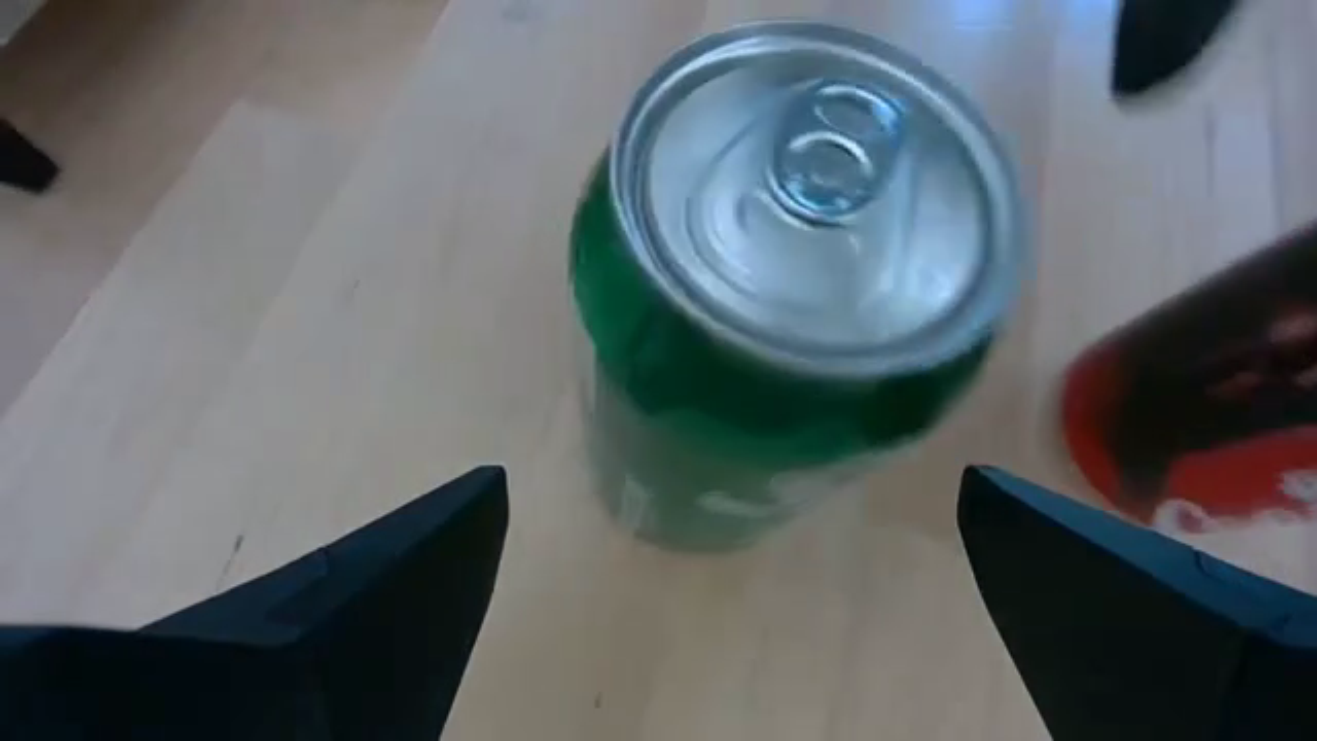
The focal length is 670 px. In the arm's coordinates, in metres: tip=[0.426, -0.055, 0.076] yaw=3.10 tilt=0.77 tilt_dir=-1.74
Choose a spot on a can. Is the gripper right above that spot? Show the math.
Can: pixel (803, 270)
Going straight down, the gripper lands at: (663, 566)
Gap right in the image ≈ 0.007 m
Gap up in the image ≈ 0.026 m
Image right, in the arm's axes = (cos(yaw), sin(yaw)) = (cos(3.10), sin(3.10)) = (-0.999, 0.042)
Image up, in the arm's axes = (-sin(yaw), cos(yaw)) = (-0.042, -0.999)
Move = gap right × image right + gap up × image up = 0.007 × (-0.999, 0.042) + 0.026 × (-0.042, -0.999) = (-0.008, -0.026) m
Goal = tip + move = (0.426, -0.055) + (-0.008, -0.026) = (0.418, -0.081) m
Distance to move = √((-0.008)² + (-0.026)²) = 0.027 m
Lined up (within 0.02 m)? 0.027 ≥ 0.02, so no
